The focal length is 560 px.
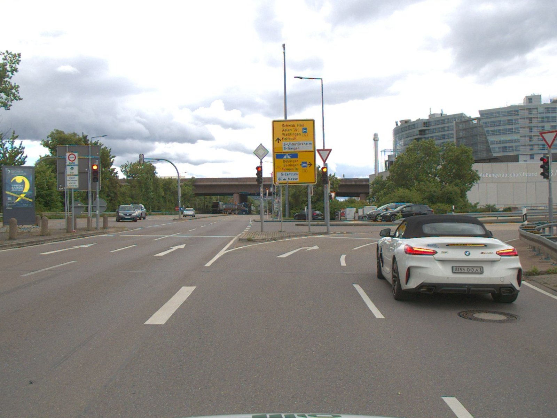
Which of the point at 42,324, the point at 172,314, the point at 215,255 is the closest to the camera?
the point at 42,324

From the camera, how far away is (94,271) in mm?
11982

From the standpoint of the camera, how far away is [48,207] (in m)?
65.1

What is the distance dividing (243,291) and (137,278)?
2.55 m

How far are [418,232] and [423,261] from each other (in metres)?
0.97

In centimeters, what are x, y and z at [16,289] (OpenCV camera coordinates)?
(-441, 130, 939)

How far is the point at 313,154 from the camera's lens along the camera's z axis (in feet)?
96.3

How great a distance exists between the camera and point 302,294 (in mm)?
9429

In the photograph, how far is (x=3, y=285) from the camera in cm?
977

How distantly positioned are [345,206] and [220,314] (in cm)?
6481

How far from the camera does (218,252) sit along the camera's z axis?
1709 cm

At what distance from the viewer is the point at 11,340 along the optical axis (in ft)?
20.0

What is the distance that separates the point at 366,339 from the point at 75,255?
11.2 m

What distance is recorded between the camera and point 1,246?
1713 centimetres

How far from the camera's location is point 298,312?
7848mm

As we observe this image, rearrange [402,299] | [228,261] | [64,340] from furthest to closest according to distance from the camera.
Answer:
[228,261] → [402,299] → [64,340]

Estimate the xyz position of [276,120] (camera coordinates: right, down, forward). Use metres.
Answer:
(-0.07, -4.41, 29.47)

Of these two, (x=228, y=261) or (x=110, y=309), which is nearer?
(x=110, y=309)

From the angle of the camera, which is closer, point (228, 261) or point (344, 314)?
point (344, 314)

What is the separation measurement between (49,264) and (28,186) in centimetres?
1460

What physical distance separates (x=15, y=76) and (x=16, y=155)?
8652 millimetres

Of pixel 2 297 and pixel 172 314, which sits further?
pixel 2 297

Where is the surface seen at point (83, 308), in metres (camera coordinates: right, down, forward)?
(-2.74, 1.33, 7.85)
